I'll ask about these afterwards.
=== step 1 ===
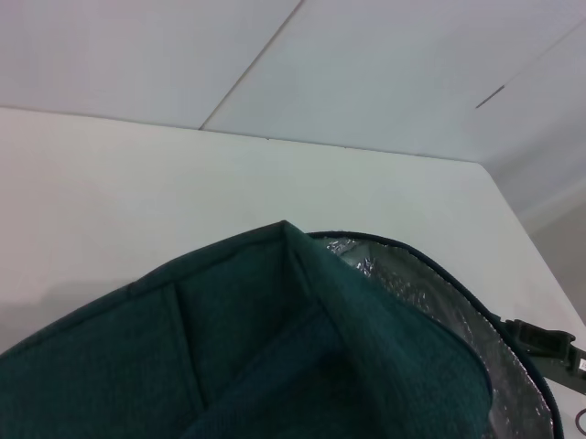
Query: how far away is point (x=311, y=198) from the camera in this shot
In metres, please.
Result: approx. 0.582 m
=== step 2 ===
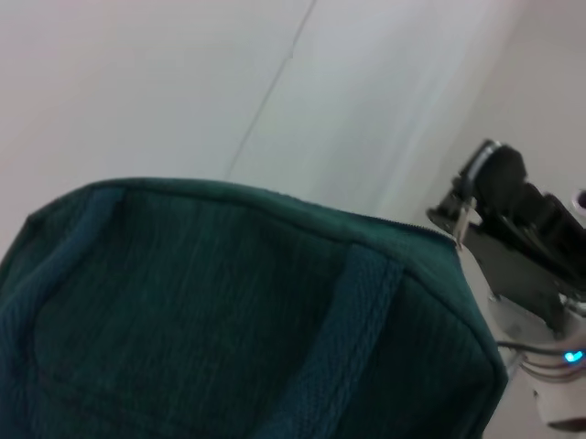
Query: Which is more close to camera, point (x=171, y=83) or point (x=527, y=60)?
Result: point (x=171, y=83)
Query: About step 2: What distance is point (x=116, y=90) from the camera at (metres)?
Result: approx. 0.492 m
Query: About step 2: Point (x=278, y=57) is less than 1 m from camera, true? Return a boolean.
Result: true
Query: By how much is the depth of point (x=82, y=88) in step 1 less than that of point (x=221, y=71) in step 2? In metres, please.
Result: 0.190 m
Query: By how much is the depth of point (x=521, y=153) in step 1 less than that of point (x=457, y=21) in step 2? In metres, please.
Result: 0.187 m
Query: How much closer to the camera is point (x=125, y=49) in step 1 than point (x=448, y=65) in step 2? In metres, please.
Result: 0.869 m
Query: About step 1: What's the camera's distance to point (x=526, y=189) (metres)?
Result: approx. 1.197 m
